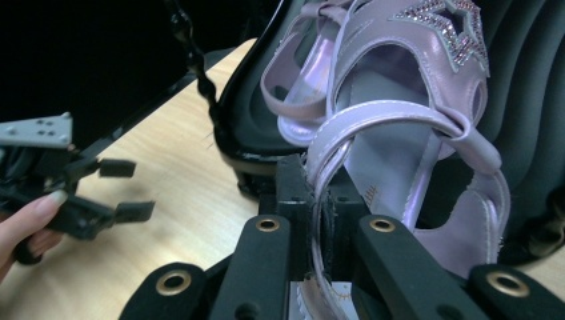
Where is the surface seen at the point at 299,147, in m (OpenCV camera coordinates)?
(0.014, -0.010, 0.236)

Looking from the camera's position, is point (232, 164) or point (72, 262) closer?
point (232, 164)

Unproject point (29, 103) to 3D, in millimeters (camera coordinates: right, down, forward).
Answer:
(-939, -210, 1071)

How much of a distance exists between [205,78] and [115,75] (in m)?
1.270

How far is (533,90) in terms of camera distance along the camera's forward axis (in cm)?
18.8

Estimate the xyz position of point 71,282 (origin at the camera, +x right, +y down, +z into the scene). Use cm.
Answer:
(-23.0, 13.3, 31.3)

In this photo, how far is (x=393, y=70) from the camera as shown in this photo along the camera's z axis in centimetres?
12.9

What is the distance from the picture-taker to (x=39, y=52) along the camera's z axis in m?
1.035

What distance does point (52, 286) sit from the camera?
0.313 meters

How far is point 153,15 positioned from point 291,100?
137.2 centimetres

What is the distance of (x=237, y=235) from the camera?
1.044ft

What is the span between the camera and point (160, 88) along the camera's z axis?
4.963 ft

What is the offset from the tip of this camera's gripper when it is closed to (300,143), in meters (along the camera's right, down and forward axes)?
(0.006, -0.020, 0.120)

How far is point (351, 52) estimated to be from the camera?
0.138 meters

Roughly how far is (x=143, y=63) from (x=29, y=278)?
1262 millimetres

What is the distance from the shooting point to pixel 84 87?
1.196 meters

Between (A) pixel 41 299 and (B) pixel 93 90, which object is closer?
(A) pixel 41 299

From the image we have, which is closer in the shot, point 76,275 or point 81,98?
point 76,275

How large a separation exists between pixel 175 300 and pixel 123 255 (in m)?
0.327

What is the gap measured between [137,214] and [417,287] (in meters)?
0.312

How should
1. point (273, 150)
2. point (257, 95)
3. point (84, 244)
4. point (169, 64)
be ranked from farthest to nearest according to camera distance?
point (169, 64) → point (84, 244) → point (257, 95) → point (273, 150)

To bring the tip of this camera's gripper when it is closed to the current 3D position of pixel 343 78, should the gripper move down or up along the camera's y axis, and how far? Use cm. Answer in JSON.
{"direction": "up", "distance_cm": 4.5}

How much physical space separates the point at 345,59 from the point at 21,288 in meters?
0.411

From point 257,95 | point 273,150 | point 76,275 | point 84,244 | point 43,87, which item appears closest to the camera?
point 273,150

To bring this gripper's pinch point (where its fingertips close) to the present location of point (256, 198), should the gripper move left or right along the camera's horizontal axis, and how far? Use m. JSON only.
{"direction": "left", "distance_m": 0.038}

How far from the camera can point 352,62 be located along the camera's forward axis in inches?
5.27

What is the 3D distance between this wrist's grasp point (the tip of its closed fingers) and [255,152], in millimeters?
143
